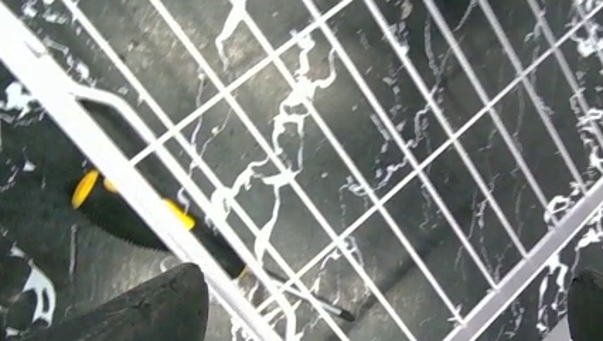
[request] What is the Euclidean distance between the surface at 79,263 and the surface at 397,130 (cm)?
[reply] Approximately 17.4 centimeters.
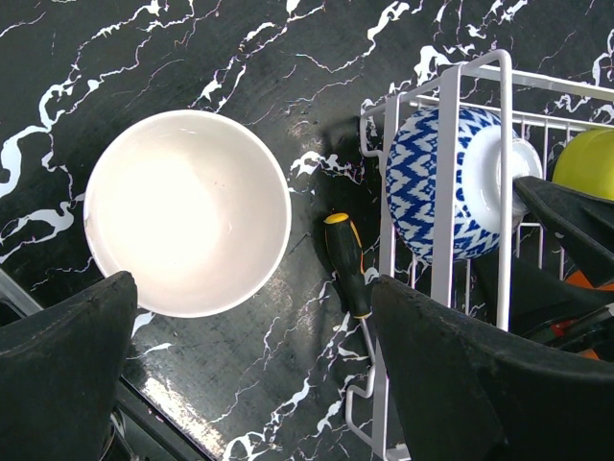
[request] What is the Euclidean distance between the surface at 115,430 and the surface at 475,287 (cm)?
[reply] Approximately 33.2 centimeters.
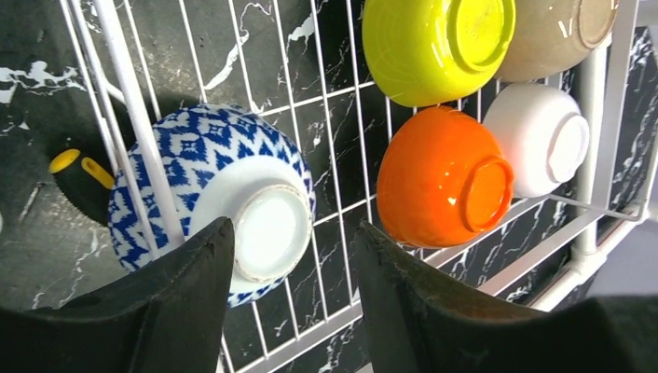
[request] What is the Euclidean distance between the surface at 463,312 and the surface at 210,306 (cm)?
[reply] Approximately 7.1 centimeters.
